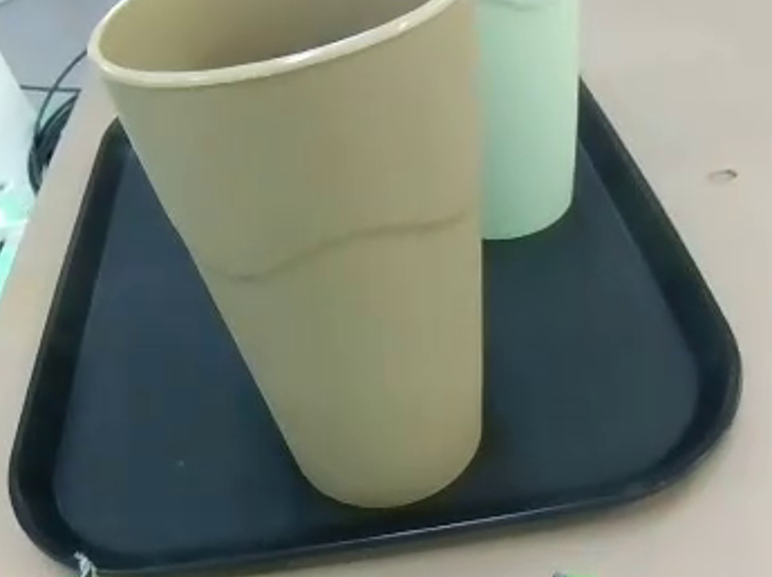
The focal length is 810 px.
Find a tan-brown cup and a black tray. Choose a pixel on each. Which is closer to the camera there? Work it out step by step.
Tan-brown cup: pixel (289, 77), depth ≈ 13.4 cm
Black tray: pixel (151, 468), depth ≈ 28.6 cm
Comparison: 13.4 < 28.6
Closer to the camera: tan-brown cup
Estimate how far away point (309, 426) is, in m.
0.231
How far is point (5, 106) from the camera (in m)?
0.697
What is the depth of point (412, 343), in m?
0.200
